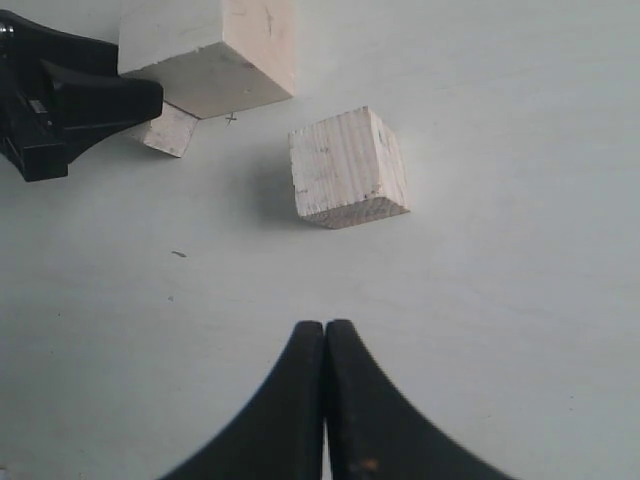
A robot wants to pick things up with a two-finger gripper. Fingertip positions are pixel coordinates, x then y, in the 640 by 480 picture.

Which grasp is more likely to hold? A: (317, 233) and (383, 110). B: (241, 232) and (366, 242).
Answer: A

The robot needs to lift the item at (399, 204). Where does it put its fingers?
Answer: [[347, 106], [361, 249]]

